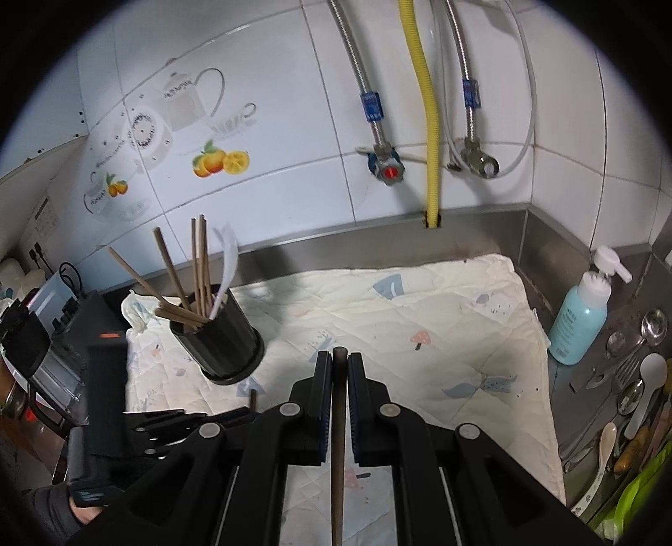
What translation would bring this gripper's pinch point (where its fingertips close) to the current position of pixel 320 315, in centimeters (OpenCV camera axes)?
(-2.8, 0.4, 28.5)

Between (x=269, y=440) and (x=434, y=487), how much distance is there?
46 millimetres

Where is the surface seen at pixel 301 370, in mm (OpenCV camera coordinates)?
(-48, 110, 339)

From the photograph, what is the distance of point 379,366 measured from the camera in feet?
1.04

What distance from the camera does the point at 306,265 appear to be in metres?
0.42

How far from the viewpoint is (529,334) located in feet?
0.84

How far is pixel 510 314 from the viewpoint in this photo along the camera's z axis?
303mm

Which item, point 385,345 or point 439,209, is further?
point 439,209

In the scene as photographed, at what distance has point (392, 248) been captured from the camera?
399 millimetres

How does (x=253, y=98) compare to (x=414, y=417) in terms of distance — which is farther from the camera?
(x=253, y=98)

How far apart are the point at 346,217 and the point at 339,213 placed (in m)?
0.01

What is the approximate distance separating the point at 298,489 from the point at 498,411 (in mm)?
233

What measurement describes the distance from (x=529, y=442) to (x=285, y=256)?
431 mm

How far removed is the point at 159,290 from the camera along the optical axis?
1.520 ft

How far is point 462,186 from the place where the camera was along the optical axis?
0.35 meters

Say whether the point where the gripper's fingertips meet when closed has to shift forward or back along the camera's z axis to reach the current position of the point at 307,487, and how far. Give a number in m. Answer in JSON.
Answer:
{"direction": "forward", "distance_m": 0.083}

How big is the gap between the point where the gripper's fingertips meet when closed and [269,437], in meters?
0.07

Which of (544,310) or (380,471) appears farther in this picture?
(544,310)

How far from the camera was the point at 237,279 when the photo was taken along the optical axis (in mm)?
442

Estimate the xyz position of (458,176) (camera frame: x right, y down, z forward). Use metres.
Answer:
(0.188, -0.177, 0.342)

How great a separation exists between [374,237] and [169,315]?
302 millimetres

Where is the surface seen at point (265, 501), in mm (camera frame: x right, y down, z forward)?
(-16, 48, 42)

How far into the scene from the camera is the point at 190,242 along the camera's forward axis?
0.43 metres

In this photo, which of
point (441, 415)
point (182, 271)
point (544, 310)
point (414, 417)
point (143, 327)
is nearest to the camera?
point (414, 417)

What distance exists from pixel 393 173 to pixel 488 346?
247mm

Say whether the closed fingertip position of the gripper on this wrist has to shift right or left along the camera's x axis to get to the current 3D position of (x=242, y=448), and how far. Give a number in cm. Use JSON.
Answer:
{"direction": "left", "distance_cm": 2.9}

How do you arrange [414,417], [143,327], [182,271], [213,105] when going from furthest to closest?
[143,327], [182,271], [213,105], [414,417]
